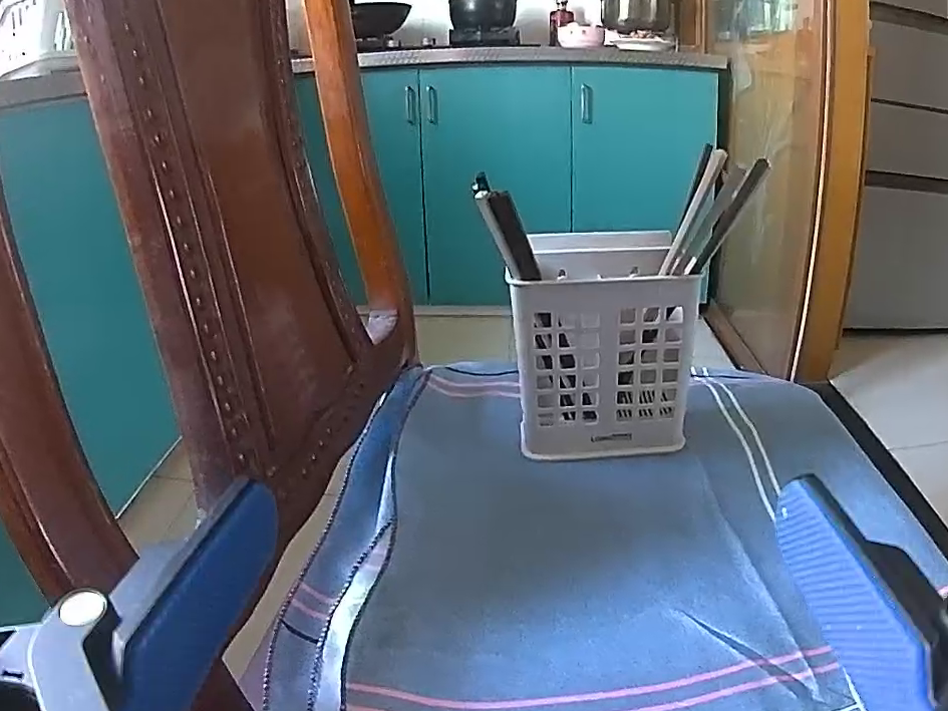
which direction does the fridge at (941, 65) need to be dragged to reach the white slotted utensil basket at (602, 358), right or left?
left

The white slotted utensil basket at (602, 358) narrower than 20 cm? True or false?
true

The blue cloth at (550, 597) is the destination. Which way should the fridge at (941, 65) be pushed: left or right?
left

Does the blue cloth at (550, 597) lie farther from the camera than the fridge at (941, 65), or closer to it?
closer

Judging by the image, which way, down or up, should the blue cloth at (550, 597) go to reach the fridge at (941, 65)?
up

